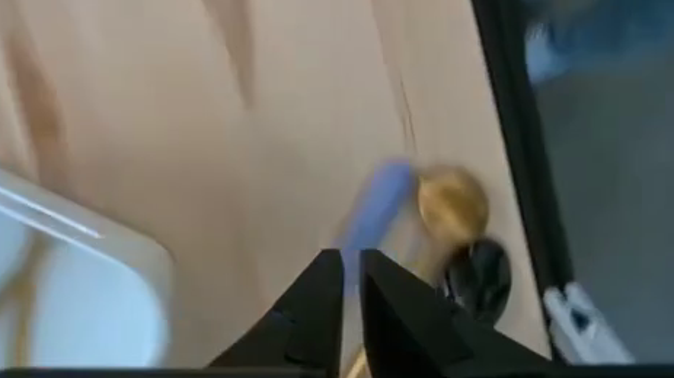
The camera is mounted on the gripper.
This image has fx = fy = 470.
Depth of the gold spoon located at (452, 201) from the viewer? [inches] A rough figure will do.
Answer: 10 inches
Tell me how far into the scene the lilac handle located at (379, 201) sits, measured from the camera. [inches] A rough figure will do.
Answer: 10 inches
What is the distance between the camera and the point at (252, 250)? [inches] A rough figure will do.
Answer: 9 inches
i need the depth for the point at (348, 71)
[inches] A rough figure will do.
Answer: 9 inches
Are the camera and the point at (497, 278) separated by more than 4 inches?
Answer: Yes
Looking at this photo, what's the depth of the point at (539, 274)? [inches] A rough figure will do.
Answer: 10 inches
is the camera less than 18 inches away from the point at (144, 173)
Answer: Yes
